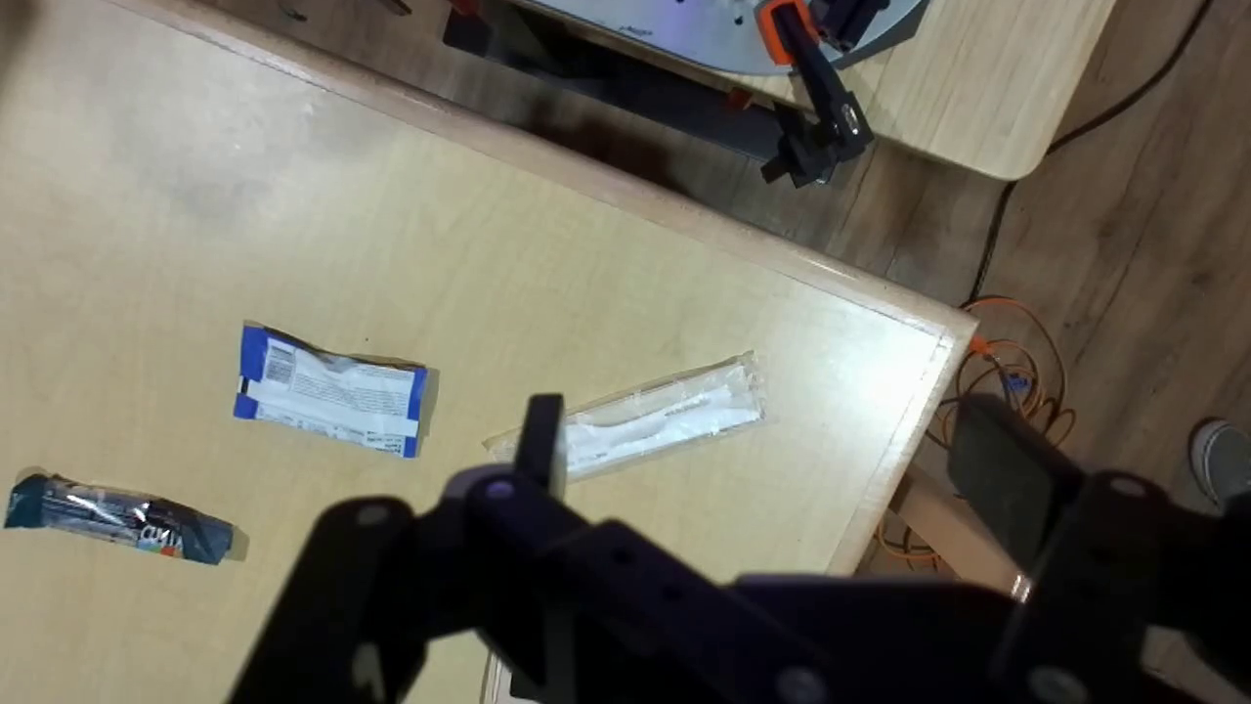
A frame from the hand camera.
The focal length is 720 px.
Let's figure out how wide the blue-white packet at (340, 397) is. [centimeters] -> My estimate is 6.1 centimeters.
